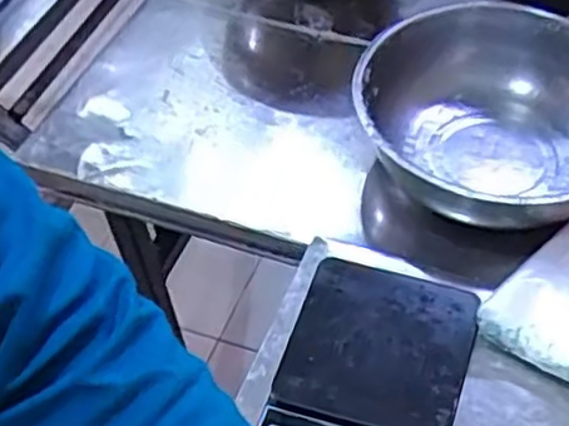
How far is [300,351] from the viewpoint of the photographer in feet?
1.864

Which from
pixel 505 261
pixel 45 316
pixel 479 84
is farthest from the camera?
pixel 479 84

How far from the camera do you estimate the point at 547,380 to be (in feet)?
1.879

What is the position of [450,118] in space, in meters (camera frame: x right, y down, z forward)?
(0.164, -0.093, 0.793)

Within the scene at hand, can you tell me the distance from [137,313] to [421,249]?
458 mm

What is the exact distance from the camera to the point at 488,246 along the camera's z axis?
2.247 feet

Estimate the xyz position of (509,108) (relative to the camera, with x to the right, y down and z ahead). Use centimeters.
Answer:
(22.3, -10.4, 79.1)

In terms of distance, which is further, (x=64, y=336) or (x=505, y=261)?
(x=505, y=261)

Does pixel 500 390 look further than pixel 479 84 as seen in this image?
No

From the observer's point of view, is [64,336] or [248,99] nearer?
[64,336]

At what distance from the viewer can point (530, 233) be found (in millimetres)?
669

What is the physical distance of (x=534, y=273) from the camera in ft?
1.984

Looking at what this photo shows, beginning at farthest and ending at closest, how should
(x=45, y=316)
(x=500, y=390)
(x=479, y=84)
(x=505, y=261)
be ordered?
(x=479, y=84)
(x=505, y=261)
(x=500, y=390)
(x=45, y=316)

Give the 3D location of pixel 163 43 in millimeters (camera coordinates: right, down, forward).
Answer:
(-118, -169, 868)

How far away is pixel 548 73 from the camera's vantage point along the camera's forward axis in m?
0.773

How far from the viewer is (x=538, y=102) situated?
775 millimetres

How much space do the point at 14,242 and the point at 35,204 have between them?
23 mm

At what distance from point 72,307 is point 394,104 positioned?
546 mm

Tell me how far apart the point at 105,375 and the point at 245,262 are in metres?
0.574

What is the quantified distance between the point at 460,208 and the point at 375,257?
8.3cm

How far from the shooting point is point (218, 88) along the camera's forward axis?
2.733 ft

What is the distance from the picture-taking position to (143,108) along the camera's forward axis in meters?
0.819

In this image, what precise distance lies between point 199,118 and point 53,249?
20.21 inches
